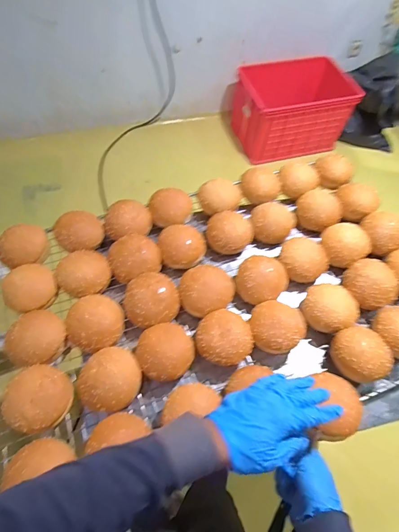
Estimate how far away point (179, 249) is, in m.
0.638
